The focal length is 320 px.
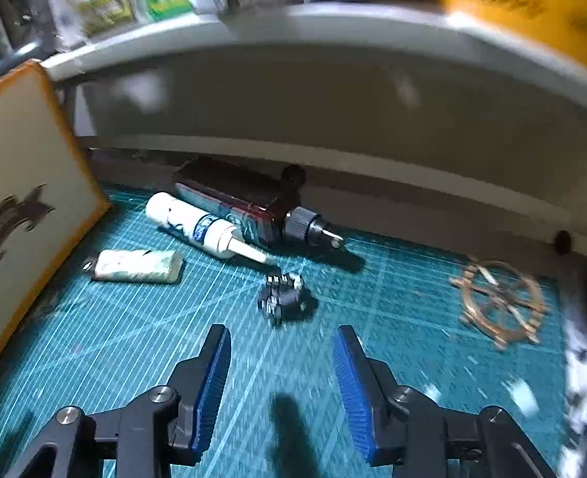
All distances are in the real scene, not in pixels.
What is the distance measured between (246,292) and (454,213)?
15.7 centimetres

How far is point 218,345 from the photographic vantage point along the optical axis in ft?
0.329

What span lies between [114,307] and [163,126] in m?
0.180

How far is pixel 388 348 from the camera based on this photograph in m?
0.158

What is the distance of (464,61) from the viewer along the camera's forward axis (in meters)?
0.097

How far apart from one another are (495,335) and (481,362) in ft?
0.063

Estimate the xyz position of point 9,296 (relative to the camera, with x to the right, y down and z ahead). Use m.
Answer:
(-0.215, 0.041, 0.166)

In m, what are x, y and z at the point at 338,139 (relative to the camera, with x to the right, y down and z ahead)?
(0.034, -0.075, 0.230)

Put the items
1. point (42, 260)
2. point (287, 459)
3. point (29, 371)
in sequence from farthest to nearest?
point (42, 260), point (29, 371), point (287, 459)

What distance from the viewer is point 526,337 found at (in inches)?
5.80

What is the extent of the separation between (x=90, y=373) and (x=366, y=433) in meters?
0.172

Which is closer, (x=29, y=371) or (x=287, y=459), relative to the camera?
(x=287, y=459)

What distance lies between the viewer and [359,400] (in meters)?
0.078

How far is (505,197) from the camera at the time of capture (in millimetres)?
198

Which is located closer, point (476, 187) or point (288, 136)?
point (476, 187)

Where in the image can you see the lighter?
(137, 266)

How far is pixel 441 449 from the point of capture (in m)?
0.054

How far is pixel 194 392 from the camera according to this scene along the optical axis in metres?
0.075
